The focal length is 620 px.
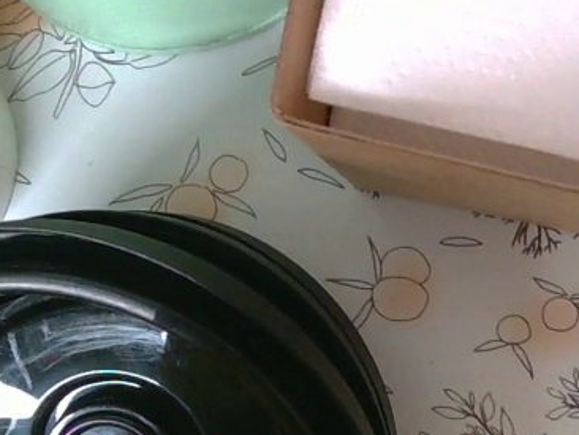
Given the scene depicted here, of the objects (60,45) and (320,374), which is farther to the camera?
(60,45)

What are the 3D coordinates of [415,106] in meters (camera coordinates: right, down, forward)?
(0.015, -0.013, 0.072)

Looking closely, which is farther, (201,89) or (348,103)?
(201,89)

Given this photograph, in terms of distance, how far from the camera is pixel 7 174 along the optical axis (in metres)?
0.141

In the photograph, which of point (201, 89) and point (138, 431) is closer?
point (138, 431)

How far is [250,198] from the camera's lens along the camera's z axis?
13.1 centimetres

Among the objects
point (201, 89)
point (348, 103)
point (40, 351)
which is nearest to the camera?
point (348, 103)

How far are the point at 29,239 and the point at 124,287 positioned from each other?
1.5 centimetres

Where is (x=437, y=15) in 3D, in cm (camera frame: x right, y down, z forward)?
(1.8, -2.4, 7.5)

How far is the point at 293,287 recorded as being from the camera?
0.096 m

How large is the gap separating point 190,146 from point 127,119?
0.016 metres

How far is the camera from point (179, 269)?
77 mm

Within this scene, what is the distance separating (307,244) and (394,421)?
40mm

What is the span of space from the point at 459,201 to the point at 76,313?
0.213 feet

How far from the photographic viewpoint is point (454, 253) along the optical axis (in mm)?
119

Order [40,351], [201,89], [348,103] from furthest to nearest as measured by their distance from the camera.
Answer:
1. [201,89]
2. [40,351]
3. [348,103]

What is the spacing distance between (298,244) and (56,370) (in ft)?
0.171

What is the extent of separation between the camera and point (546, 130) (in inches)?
2.76

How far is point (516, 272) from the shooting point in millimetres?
116

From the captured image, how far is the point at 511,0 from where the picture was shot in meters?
0.077

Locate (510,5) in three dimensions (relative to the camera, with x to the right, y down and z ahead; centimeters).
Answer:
(2.7, -2.6, 7.6)

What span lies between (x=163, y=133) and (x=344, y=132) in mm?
75

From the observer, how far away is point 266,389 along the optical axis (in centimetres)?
7.4
